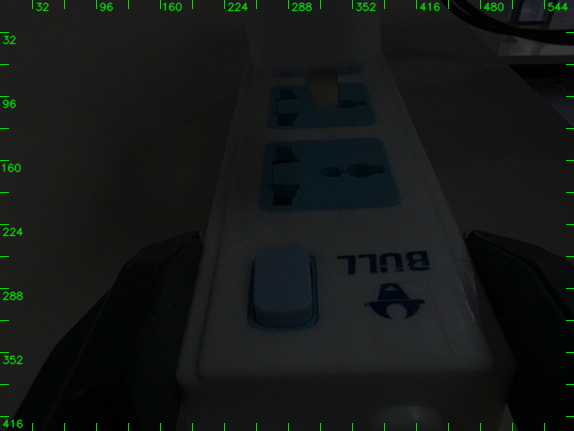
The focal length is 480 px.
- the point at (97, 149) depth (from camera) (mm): 203
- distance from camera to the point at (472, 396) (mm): 79
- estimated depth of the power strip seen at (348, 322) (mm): 85
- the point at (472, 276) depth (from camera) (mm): 91
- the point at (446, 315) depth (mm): 84
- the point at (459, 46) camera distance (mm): 303
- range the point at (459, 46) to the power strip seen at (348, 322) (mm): 271
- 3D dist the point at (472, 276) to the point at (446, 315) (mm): 12
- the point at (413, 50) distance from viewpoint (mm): 296
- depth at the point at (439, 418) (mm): 82
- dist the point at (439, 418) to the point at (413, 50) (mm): 260
